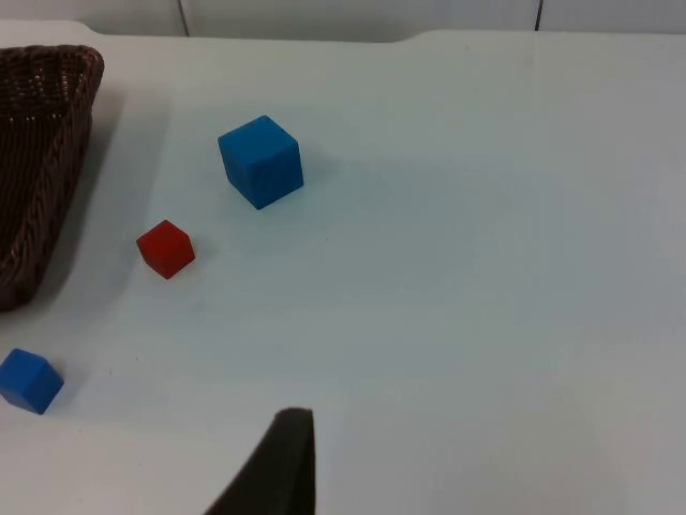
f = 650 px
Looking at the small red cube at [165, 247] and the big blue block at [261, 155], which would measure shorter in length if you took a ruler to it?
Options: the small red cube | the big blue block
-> the small red cube
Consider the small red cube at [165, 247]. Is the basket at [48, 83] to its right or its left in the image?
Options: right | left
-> left
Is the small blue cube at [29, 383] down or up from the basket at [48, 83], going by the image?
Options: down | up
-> down
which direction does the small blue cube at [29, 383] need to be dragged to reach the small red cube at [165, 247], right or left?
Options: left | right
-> right
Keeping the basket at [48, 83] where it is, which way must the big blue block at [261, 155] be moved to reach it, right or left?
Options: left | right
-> left
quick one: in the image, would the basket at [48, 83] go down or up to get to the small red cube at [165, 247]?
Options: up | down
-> down
